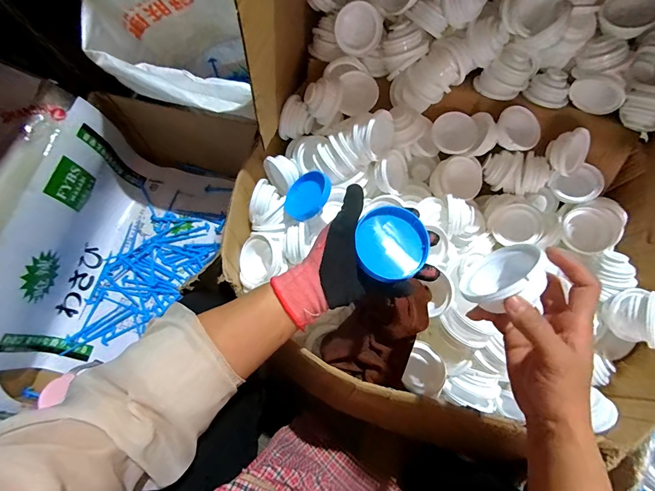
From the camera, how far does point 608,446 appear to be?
1.316ft

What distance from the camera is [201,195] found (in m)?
0.923

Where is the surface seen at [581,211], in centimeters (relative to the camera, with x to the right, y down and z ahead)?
(41.0, -5.6, 55.1)

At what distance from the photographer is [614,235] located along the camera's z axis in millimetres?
518

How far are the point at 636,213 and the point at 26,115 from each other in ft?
3.549

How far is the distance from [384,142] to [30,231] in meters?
0.668

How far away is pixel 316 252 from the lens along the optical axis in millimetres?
343

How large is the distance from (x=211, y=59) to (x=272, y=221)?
0.659 meters

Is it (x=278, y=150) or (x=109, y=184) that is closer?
(x=278, y=150)

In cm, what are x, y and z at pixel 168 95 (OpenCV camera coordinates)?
(-29.4, -27.8, 63.2)

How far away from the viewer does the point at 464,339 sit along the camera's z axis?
1.543 feet

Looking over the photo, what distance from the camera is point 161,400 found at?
0.989ft

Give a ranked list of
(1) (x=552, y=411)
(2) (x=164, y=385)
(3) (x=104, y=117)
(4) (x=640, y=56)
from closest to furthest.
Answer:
(1) (x=552, y=411) < (2) (x=164, y=385) < (4) (x=640, y=56) < (3) (x=104, y=117)

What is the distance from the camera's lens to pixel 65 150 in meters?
0.691

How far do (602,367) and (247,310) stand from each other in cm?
50.6

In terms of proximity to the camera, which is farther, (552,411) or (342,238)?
(342,238)

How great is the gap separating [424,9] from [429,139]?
0.194m

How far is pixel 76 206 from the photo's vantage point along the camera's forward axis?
728 millimetres

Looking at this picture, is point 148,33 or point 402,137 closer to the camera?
point 402,137

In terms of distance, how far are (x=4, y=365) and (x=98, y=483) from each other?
608 mm

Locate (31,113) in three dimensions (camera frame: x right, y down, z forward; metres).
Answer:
(-0.566, -0.253, 0.652)

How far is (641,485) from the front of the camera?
16.09 inches

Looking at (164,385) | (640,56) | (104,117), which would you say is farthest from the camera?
(104,117)
